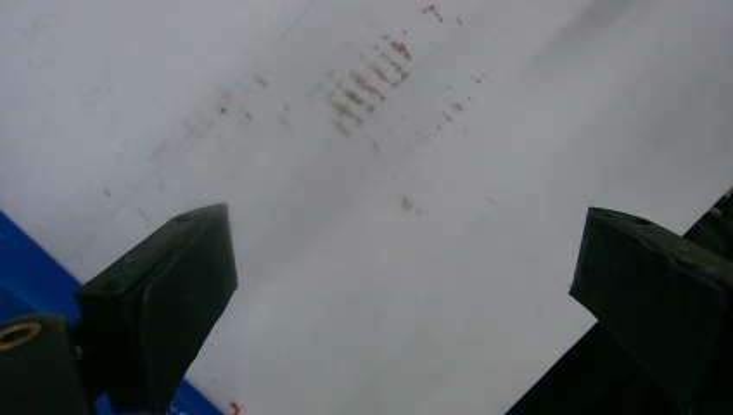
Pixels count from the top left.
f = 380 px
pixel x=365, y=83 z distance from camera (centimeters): 25.2
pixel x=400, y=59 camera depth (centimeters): 25.3
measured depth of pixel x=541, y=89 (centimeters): 26.0
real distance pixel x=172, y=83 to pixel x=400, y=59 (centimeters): 15.2
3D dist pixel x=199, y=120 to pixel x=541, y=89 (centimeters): 23.4
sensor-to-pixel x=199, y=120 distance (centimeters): 24.7
